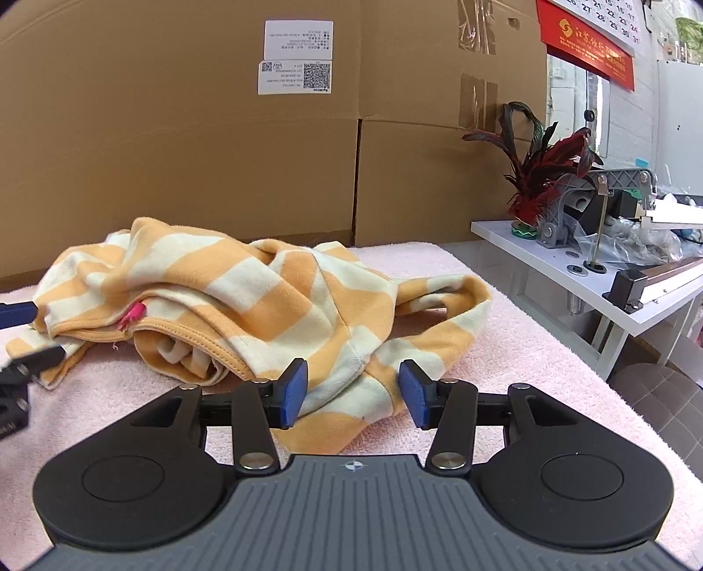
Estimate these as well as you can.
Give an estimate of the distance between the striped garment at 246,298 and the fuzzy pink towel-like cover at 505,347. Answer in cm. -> Roughly 16.6 cm in a straight line.
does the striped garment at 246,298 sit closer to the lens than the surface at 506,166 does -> yes
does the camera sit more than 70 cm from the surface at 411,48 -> no
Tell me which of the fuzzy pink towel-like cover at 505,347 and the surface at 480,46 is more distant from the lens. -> The surface at 480,46 is the farther one.
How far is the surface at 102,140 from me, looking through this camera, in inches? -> Maybe 9.9 in.
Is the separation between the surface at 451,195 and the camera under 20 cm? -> no
